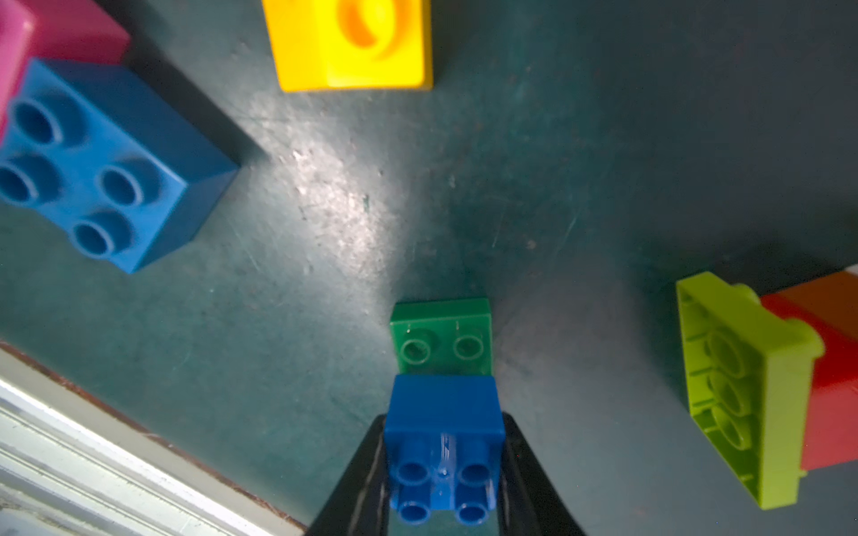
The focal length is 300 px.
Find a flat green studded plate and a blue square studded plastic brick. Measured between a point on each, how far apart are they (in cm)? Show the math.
Flat green studded plate: pixel (441, 333), depth ≈ 9.4 cm
Blue square studded plastic brick: pixel (443, 414), depth ≈ 7.9 cm
Gap across the image ≈ 1.7 cm
Depth gap = 9.4 - 7.9 = 1.5 cm
Straight-line distance = sqrt(gap across the image^2 + depth gap^2) = sqrt(1.7^2 + 1.5^2) = 2.3 cm
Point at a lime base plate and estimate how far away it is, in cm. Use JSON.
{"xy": [742, 389], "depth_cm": 8.3}
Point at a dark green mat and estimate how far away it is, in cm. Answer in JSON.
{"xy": [604, 161], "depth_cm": 8.3}
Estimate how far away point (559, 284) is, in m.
0.10
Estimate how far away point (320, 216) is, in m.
0.09
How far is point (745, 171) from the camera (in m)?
0.08
